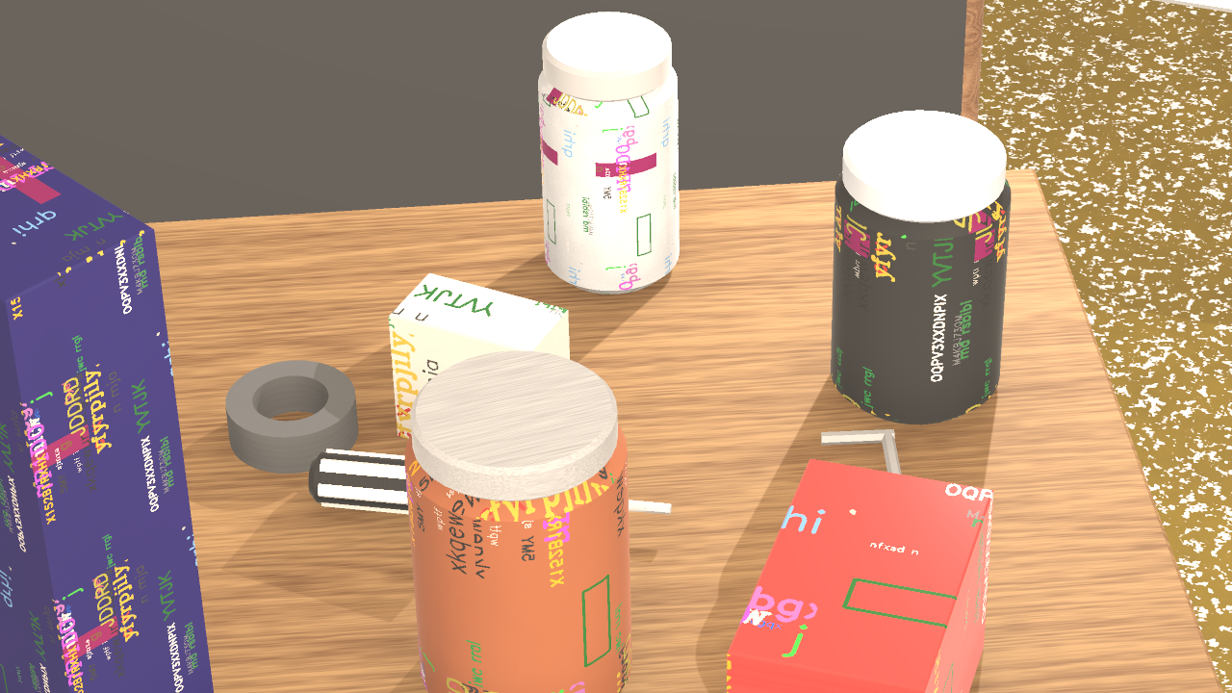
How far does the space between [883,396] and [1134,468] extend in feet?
0.35

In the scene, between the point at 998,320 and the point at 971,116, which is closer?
the point at 998,320

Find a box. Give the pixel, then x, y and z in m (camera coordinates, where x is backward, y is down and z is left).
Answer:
[869,588], at (-1.091, 0.086, -0.090)

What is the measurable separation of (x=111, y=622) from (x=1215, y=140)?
181.2 cm

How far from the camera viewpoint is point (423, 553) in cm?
111.4

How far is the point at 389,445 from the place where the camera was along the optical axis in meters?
1.29

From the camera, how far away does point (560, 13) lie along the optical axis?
1658mm

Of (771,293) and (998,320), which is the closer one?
(998,320)

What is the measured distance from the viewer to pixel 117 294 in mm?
1032

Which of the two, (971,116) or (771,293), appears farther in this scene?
(971,116)

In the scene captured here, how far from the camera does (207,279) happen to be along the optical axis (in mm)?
1399

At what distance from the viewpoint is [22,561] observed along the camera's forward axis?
107.6 centimetres

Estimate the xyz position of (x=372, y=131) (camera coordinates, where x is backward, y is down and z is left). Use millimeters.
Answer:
(-1691, -118, 134)

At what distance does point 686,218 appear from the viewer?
143.2 cm

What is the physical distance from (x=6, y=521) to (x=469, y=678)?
180 mm

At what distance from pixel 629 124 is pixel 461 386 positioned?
9.71 inches

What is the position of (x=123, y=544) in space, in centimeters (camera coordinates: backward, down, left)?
(-108.4, 7.0, 17.3)

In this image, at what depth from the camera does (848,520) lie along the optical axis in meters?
1.12
